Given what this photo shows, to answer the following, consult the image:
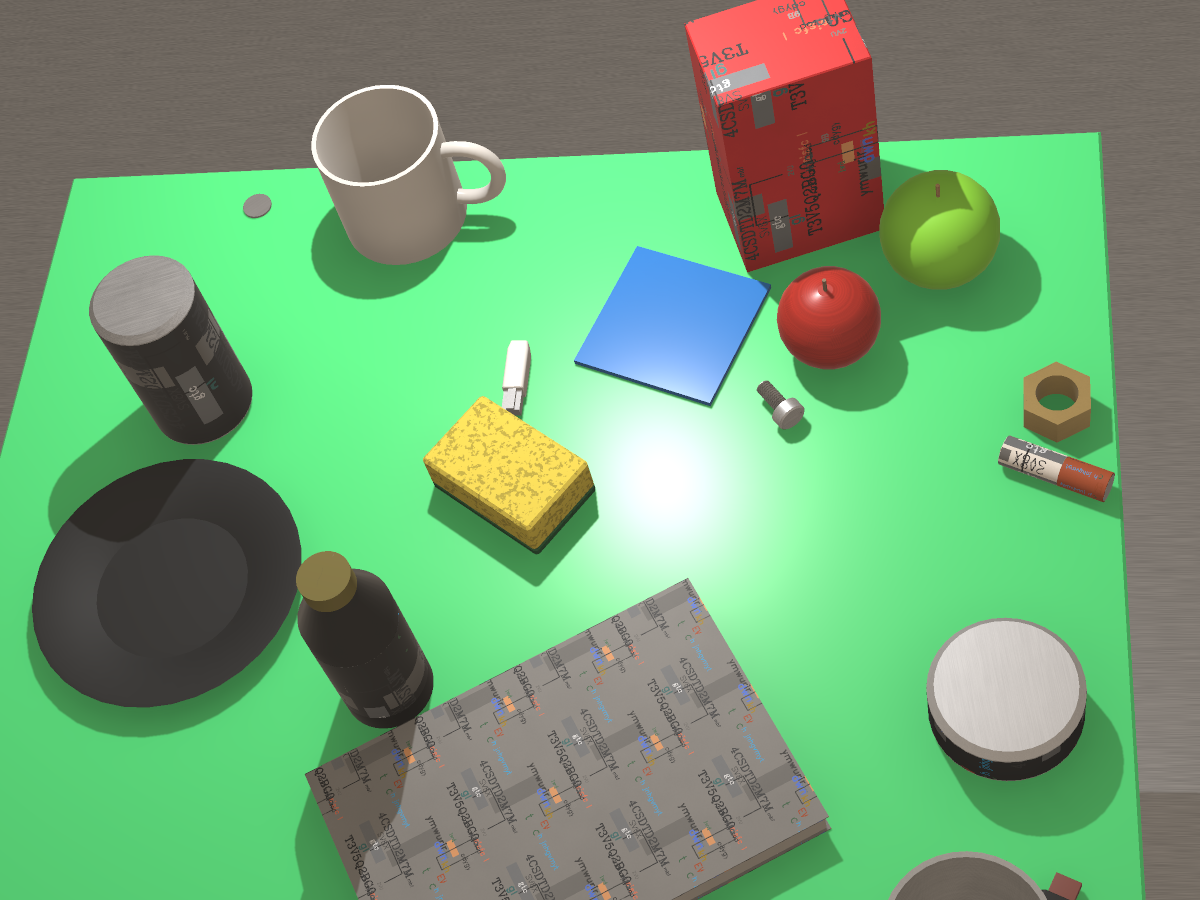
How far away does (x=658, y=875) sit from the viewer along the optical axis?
1.105 meters

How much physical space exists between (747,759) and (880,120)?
149.1cm

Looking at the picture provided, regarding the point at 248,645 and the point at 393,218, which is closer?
the point at 248,645

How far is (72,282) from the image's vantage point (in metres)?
1.416

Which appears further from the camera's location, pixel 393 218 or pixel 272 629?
pixel 393 218

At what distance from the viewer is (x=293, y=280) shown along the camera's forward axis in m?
1.385

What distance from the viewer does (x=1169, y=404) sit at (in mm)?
2218

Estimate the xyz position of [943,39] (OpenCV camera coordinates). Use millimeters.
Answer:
(422, -504, 2536)

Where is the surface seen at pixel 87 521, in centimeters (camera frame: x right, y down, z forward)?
(-32.1, 4.5, 129.4)

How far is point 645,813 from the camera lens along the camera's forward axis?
44.28 inches

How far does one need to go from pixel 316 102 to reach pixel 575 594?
1.568m

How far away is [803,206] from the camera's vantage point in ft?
4.212

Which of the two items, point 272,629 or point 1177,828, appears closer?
point 272,629

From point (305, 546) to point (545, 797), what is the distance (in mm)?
241

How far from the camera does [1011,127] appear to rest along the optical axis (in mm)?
2448

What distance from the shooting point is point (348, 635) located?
1.111 m

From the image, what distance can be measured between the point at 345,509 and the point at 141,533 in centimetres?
13.1
